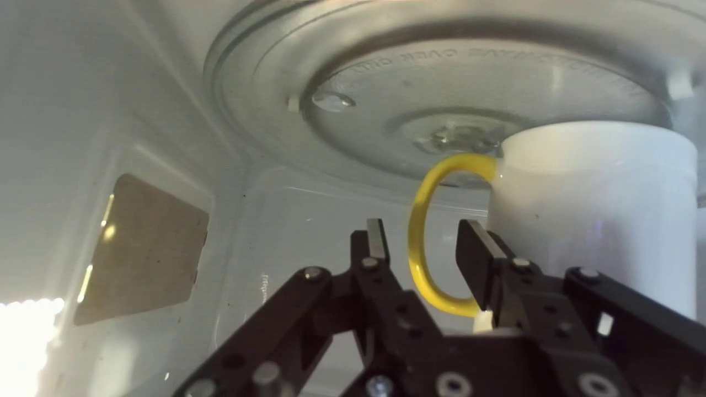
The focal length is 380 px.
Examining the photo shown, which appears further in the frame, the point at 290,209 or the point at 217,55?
the point at 290,209

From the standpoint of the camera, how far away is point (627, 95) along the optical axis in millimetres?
135

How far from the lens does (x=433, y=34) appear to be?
0.124 meters

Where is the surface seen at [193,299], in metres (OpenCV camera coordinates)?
(-0.096, 0.063, 0.236)

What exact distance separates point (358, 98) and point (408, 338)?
0.121 meters

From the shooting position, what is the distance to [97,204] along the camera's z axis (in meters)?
0.124

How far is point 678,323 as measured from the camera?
0.317ft

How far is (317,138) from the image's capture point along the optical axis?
0.235 meters

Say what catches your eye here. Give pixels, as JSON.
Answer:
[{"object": "white mug", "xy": [602, 214]}, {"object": "yellow handle", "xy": [417, 236]}, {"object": "glass turntable", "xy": [496, 83]}]

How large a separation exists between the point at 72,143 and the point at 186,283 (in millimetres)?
128

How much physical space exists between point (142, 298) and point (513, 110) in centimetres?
18.0

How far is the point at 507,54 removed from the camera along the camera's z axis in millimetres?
126

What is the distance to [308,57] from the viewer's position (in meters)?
0.153

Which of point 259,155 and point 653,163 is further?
point 259,155

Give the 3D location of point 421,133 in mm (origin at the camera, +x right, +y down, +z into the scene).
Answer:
(39, -35, 201)

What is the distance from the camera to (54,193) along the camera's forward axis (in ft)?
0.342

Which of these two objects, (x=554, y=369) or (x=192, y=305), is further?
(x=192, y=305)
